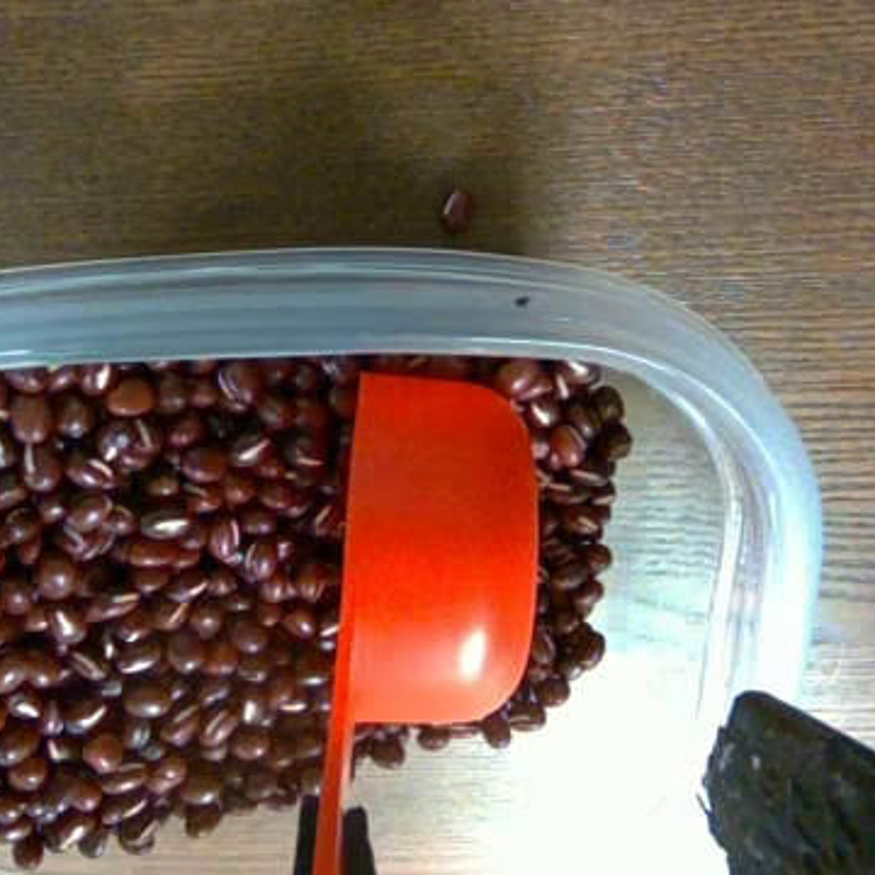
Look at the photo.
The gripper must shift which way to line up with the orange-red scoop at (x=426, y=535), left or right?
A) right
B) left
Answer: A) right
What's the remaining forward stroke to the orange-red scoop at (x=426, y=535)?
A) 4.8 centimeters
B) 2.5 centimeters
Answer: B) 2.5 centimeters
